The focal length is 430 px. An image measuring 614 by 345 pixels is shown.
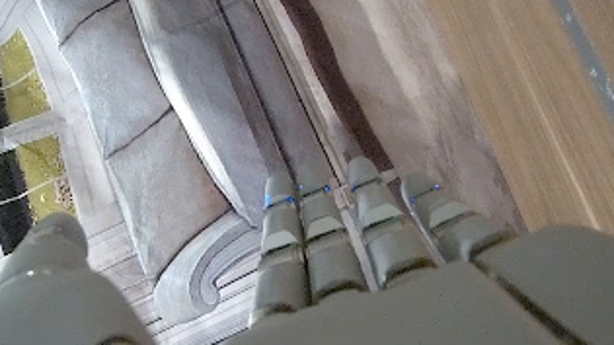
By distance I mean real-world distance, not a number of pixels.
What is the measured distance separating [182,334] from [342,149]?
31.9 centimetres

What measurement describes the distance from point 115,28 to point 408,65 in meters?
0.428

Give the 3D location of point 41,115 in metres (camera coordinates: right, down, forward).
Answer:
(-0.437, -0.085, 0.672)

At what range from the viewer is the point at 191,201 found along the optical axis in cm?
59.9

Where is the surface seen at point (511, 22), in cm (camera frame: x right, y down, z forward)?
(17.2, -11.7, 39.7)

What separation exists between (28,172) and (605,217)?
0.720 m

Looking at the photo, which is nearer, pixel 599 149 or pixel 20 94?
pixel 599 149

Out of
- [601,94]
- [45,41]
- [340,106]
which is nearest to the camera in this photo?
[601,94]

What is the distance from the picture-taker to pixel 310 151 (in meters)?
0.566

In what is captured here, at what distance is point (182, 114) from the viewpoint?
1.971 ft

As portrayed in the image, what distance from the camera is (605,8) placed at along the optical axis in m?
0.277

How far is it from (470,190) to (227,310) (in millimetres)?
341

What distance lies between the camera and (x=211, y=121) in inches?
22.97

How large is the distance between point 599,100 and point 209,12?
1.613ft

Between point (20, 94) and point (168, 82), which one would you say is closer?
point (168, 82)

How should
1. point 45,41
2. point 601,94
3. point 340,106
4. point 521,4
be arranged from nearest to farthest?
point 601,94
point 521,4
point 340,106
point 45,41

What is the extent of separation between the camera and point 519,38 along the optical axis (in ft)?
1.290

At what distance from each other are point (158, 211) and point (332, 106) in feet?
0.932

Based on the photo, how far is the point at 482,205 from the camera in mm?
555

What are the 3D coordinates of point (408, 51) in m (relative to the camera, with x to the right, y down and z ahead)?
(0.130, -0.145, 0.595)

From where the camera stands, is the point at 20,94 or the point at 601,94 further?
the point at 20,94

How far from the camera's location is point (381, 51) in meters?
0.599

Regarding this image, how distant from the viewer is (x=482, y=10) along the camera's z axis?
1.463ft
